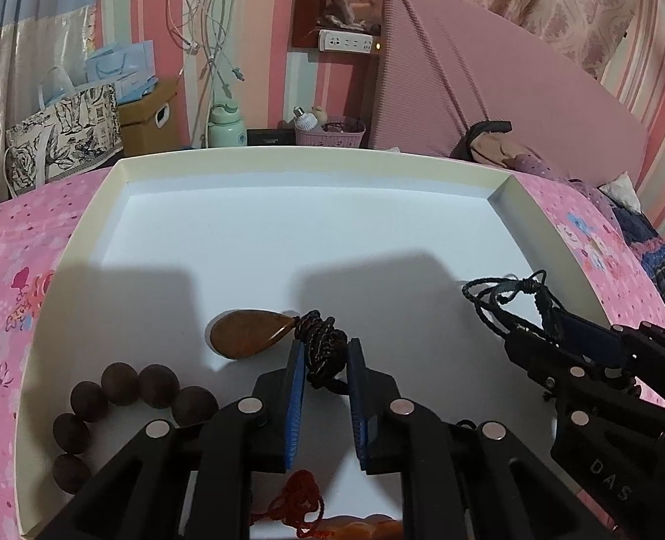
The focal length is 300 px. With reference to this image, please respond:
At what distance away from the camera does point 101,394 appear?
0.093m

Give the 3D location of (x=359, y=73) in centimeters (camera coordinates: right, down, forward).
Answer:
(8.2, -57.3, 74.7)

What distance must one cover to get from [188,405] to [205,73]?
2.798 ft

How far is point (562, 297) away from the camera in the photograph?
179mm

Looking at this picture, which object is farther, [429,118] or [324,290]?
[429,118]

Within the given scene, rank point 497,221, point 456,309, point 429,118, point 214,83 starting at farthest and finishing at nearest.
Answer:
1. point 429,118
2. point 214,83
3. point 497,221
4. point 456,309

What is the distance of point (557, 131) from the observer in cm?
84.4

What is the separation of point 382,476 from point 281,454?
2.75 inches

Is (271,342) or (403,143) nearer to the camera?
(271,342)

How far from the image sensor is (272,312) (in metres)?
0.140

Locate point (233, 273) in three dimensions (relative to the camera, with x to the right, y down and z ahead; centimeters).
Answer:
(-5.5, 0.2, 16.2)

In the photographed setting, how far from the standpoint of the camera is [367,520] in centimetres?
9.0

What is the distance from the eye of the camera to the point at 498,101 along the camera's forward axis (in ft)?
2.438

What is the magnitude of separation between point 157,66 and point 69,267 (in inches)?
31.16

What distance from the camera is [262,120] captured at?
803 mm

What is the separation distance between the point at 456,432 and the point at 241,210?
17.8 centimetres

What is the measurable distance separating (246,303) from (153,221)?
0.096 metres

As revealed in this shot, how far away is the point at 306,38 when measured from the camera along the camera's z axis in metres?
0.633

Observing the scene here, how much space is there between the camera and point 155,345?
0.416 feet

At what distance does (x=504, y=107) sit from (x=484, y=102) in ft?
0.300

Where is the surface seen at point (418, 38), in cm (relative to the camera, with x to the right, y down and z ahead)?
(22.8, -60.1, 59.1)

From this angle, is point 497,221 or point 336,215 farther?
point 497,221

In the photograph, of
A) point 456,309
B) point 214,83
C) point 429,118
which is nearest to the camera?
point 456,309
